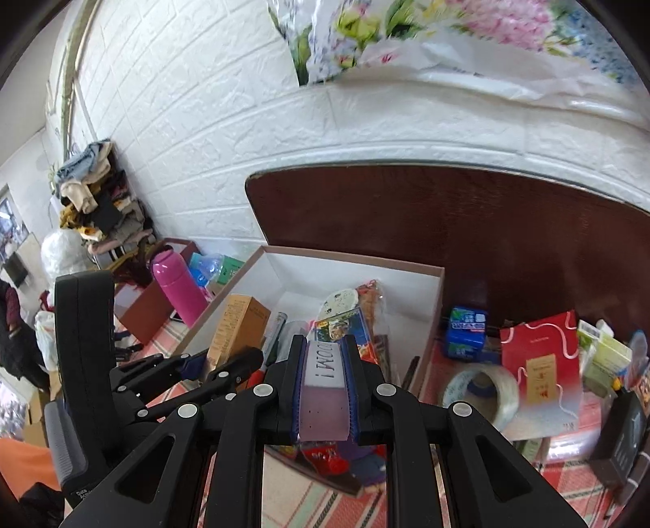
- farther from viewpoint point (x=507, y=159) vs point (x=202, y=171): point (x=202, y=171)
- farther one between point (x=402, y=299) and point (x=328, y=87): point (x=402, y=299)
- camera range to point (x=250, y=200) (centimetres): 37.1
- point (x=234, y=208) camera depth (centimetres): 41.8
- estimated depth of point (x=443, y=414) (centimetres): 6.7
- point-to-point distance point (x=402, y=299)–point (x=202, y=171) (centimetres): 39.8
